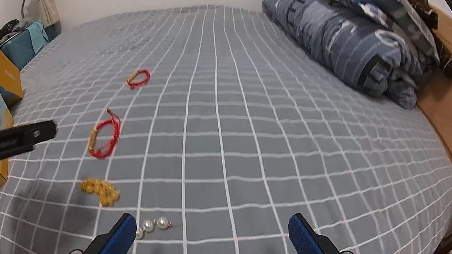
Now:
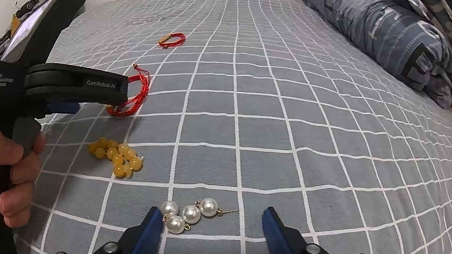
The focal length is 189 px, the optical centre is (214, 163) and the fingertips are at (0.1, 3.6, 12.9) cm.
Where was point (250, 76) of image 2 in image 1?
[198, 117]
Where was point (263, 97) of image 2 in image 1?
[206, 137]
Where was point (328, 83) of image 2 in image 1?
[269, 112]
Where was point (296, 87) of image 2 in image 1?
[237, 122]
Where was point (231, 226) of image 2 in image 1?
[177, 234]
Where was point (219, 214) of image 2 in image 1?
[169, 227]
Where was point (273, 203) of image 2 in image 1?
[207, 218]
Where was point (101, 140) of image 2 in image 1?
[89, 179]
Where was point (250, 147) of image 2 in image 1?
[192, 179]
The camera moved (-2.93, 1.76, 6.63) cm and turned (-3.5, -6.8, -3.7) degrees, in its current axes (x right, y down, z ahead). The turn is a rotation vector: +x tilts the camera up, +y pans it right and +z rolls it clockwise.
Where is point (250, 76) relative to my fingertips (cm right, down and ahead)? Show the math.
Match in image 1: (198, 117)
Lens distortion: too large to triangulate
Estimated depth ≈ 21.1 cm
Right of the camera ≈ 4.4 cm
Down from the camera ≈ -10.7 cm
Offset = (right, down, depth) − fingertips = (4.4, -10.7, 21.1) − (0.1, 3.6, 12.9) = (4.3, -14.3, 8.2) cm
Would the fingertips close on that exact spot? no
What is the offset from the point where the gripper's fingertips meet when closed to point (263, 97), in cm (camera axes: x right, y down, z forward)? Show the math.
Match in image 1: (206, 137)
Lens distortion: too large to triangulate
Estimated depth ≈ 18.7 cm
Right of the camera ≈ 5.2 cm
Down from the camera ≈ -7.1 cm
Offset = (right, down, depth) − fingertips = (5.2, -7.1, 18.7) − (0.1, 3.6, 12.9) = (5.1, -10.7, 5.8) cm
Would the fingertips close on that exact spot? no
